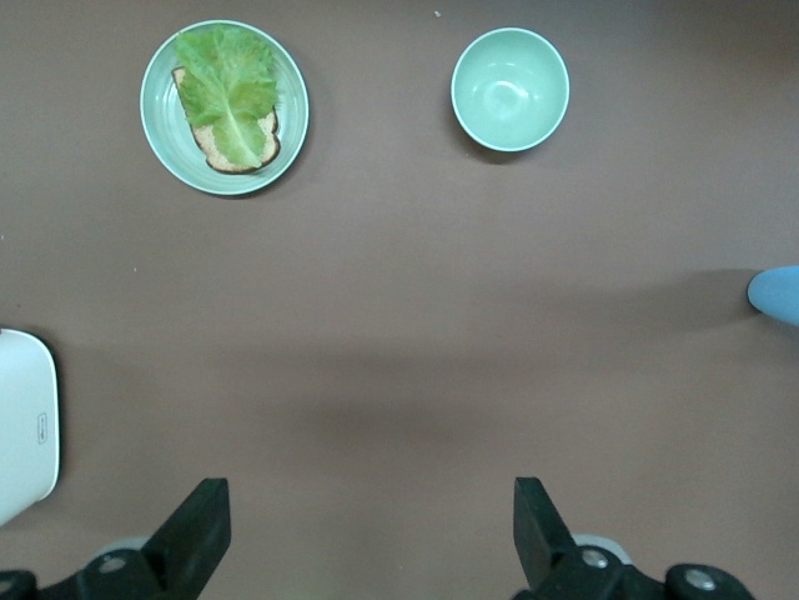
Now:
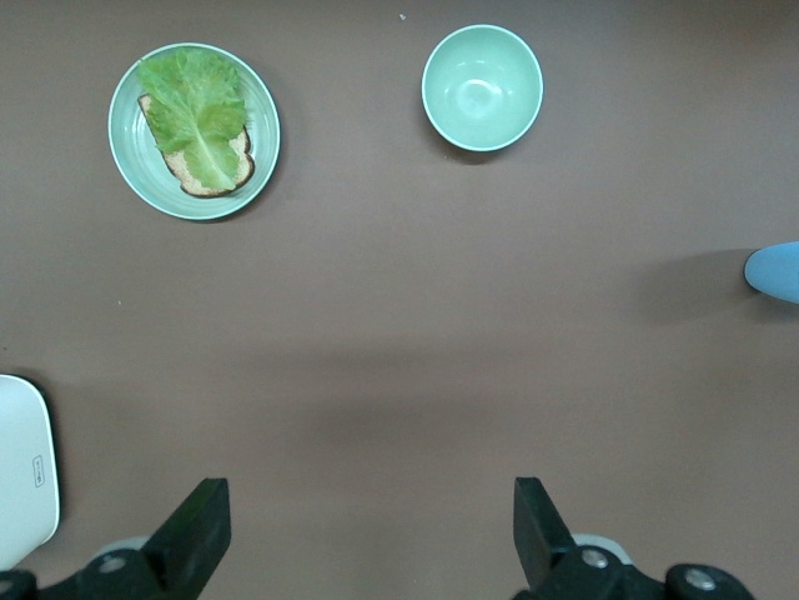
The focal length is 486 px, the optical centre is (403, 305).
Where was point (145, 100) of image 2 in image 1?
[179, 73]
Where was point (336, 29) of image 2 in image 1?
[372, 20]
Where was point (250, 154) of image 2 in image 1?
[276, 134]
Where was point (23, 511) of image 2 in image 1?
[25, 466]
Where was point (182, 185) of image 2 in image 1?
[208, 159]
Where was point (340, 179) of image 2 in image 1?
[362, 167]
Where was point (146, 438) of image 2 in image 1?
[150, 405]
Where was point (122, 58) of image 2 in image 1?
[160, 29]
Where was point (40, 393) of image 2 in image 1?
[50, 352]
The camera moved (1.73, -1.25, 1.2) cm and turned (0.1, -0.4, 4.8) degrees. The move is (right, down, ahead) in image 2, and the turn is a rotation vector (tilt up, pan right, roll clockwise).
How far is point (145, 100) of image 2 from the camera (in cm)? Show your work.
Same point in image 1: (179, 73)
Lens distortion: small
With the camera's turn undone = (179, 73) rotated by (-0.1, 0.4, -4.8) degrees = (165, 94)
Parallax in x = 165 − 145 = 20 px
Pixels from centre = 165 − 403 = -238 px
Depth = (focal length × move right − pixels from centre × move ahead) / parallax = (486 × 1.73 − (-238) × 1.2) / 20 = (840.78 − (-285.6)) / 20 = 1126.38 / 20 = 56.3 cm
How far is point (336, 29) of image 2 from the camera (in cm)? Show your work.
Same point in image 1: (372, 20)
Lens distortion: small
With the camera's turn undone = (372, 20) rotated by (-0.1, 0.4, -4.8) degrees = (352, 25)
Parallax in x = 352 − 336 = 16 px
Pixels from centre = 352 − 403 = -51 px
Depth = (focal length × move right − pixels from centre × move ahead) / parallax = (486 × 1.73 − (-51) × 1.2) / 16 = (840.78 − (-61.2)) / 16 = 901.98 / 16 = 56.4 cm
